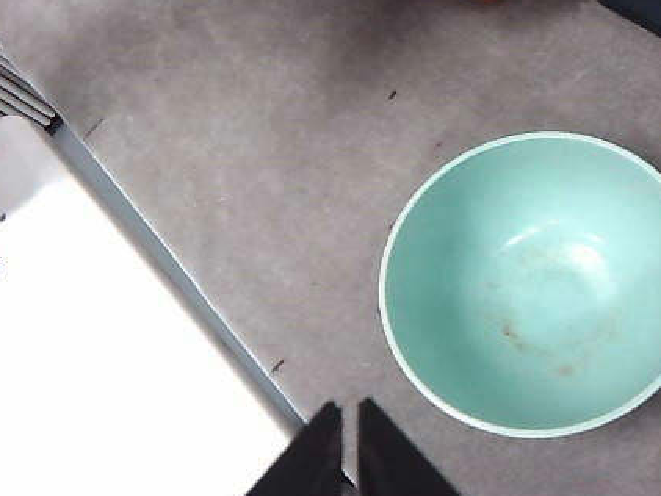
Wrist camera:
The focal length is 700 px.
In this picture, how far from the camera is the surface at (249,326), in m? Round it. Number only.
0.37
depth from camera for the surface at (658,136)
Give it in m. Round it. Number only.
0.32
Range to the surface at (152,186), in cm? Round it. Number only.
43
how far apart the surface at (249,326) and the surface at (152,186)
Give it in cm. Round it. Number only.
12
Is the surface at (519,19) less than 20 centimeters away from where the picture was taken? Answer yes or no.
no
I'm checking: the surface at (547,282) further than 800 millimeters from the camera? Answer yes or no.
no
